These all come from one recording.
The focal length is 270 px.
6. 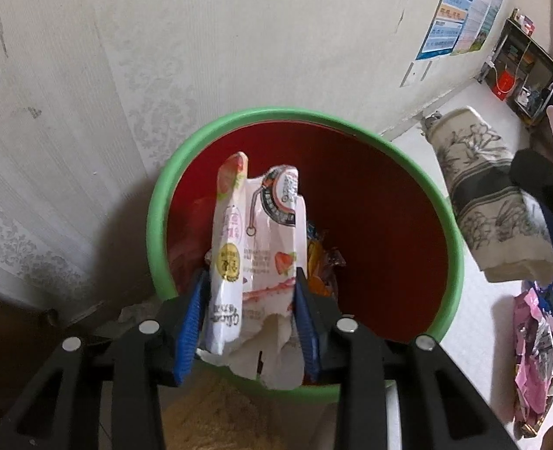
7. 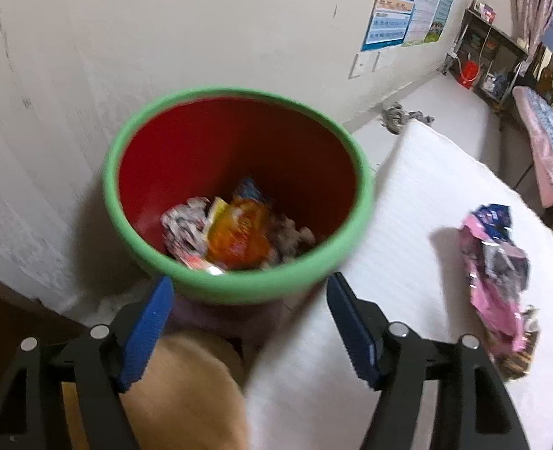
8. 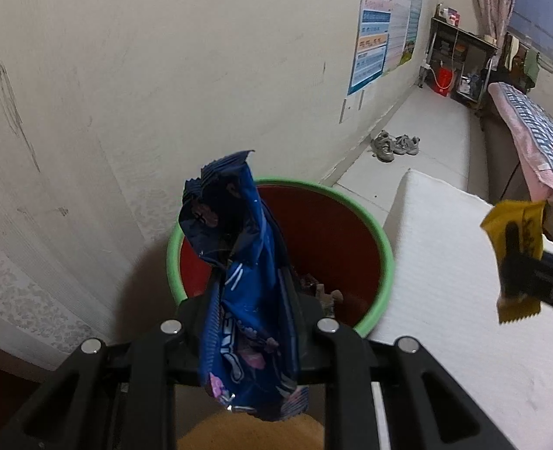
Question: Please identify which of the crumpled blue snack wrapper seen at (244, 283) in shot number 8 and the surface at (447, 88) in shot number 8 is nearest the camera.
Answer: The crumpled blue snack wrapper seen at (244, 283) in shot number 8.

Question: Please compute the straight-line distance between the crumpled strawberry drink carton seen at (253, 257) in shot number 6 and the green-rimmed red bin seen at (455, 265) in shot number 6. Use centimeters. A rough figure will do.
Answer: 16cm.

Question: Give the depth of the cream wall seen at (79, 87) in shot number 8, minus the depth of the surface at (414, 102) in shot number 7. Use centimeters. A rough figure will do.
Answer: -114cm.

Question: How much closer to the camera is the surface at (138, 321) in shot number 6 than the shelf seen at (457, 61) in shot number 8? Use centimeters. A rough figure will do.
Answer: 128cm.

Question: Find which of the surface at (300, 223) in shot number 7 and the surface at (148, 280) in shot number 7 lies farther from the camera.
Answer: The surface at (148, 280) in shot number 7.

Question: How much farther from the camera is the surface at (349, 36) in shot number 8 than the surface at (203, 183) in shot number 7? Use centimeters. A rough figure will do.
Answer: 20cm.

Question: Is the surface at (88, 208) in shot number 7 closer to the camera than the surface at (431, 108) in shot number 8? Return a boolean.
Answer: True

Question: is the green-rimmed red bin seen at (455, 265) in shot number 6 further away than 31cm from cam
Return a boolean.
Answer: False

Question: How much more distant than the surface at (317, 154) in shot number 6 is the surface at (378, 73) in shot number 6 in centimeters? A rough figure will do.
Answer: 22cm.

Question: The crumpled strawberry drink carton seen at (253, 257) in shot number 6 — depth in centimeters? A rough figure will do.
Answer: 11cm.

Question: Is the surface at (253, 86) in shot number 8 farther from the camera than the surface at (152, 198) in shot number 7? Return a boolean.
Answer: True

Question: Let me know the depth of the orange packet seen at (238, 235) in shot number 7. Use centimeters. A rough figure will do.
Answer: 36cm.

